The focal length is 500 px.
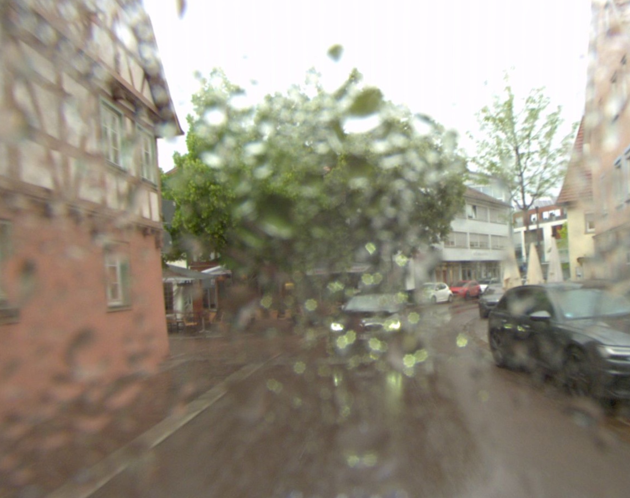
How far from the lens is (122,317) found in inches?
385

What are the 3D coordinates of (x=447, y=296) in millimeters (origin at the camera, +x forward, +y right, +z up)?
(34741, 9629, -3385)

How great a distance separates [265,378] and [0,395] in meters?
4.19

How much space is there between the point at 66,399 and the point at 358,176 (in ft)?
56.1

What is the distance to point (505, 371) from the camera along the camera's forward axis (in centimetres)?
827

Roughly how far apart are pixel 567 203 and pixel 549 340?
25622mm

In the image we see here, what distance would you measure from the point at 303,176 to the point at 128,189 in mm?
12237

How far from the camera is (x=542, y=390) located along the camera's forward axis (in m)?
7.10

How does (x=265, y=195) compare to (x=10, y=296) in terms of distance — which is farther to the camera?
(x=265, y=195)

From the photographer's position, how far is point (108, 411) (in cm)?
718

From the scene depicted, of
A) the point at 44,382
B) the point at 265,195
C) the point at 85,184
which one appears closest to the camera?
the point at 44,382

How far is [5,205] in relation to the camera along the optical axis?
22.2ft

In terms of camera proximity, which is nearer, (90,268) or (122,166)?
(90,268)

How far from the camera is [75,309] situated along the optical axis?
27.2ft

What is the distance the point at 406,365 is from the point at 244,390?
11.4ft

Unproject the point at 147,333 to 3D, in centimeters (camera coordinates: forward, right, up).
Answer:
(1092, -349, -184)

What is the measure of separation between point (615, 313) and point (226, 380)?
670 centimetres

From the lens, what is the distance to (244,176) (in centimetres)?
1802

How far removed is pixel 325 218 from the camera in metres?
22.9

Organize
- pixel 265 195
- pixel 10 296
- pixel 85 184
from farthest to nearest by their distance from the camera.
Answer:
pixel 265 195 → pixel 85 184 → pixel 10 296

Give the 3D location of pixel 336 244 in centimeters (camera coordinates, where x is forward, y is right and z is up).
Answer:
(2137, 104, 15)

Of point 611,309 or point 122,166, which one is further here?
point 122,166

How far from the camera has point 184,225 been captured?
1866cm
